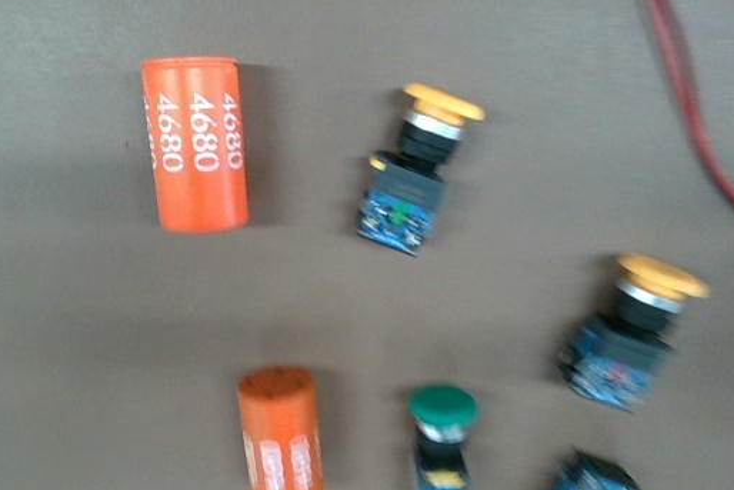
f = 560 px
| the orange cylinder at pixel [192, 96] grasp width | 5 centimeters |
| the orange cylinder at pixel [192, 96] length estimate | 8 centimeters |
